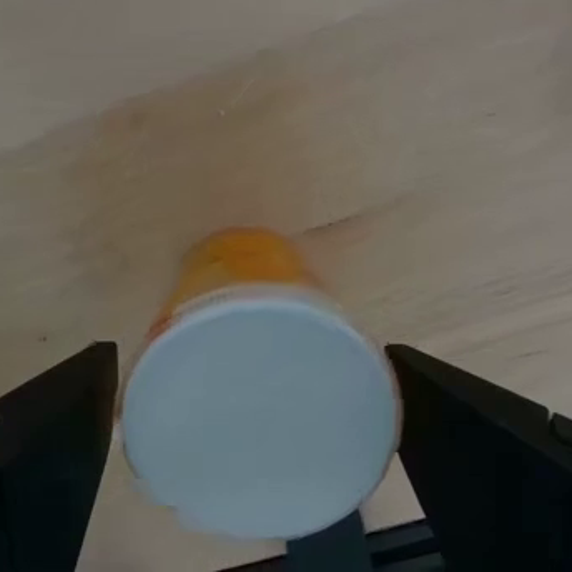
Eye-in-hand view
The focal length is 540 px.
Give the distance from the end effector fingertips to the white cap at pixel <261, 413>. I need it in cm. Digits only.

3.4

